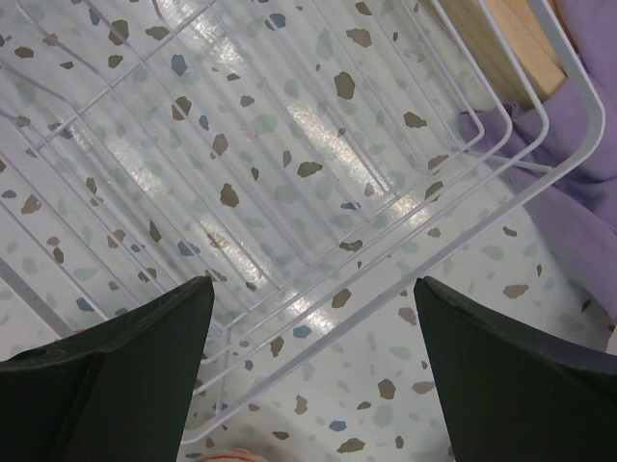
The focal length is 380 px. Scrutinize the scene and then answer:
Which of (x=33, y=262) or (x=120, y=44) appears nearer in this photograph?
(x=120, y=44)

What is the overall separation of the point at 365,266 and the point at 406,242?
40 mm

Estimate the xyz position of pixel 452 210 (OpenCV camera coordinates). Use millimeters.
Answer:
(115, -22, 319)

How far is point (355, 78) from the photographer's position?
0.297 metres

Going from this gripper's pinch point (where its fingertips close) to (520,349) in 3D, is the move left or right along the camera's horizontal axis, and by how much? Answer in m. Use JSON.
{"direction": "right", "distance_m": 0.043}

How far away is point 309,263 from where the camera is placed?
1.061 feet

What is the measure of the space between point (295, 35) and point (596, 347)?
381 mm

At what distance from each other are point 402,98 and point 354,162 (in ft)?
0.206

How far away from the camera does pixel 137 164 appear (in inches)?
11.98

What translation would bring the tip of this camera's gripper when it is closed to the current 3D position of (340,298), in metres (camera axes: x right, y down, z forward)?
(0.023, 0.036, 0.181)

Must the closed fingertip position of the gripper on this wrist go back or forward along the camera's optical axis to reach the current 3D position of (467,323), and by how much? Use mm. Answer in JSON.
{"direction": "back", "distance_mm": 51}

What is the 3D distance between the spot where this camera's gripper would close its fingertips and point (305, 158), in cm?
17.8

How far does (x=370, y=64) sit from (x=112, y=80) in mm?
202

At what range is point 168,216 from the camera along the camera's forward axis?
313 millimetres

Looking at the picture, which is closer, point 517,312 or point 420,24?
point 420,24

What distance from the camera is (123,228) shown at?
31.1 cm

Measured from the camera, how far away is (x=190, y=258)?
0.320m

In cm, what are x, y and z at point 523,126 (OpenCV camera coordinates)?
(14.9, -8.0, 27.0)

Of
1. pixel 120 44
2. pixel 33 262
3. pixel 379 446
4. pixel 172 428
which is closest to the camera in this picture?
pixel 172 428

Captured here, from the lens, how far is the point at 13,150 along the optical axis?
0.982 ft

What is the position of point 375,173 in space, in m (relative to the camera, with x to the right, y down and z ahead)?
(0.049, -0.052, 0.311)

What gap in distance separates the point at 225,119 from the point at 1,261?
0.222 meters

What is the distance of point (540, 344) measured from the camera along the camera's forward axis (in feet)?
0.264

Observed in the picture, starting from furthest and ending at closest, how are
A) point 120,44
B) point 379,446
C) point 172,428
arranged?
1. point 379,446
2. point 120,44
3. point 172,428

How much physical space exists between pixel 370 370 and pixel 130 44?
33.5cm

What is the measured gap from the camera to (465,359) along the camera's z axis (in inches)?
3.91

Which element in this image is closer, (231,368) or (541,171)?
(541,171)
